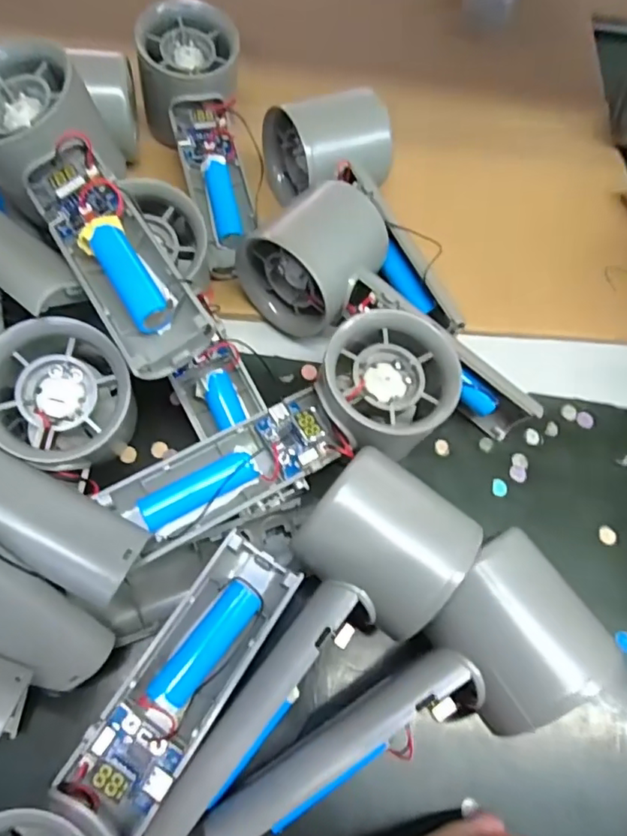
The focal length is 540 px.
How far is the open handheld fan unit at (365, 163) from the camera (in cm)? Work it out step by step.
Edge pixels: (363, 87), (451, 332)
Real span ≈ 13.8 cm
Span in pixels = sqrt((451 - 363)^2 + (332 - 87)^2) = 260 px
Depth = focal length * real span / span in pixels = 540 * 13.8 / 260 = 28.7 cm
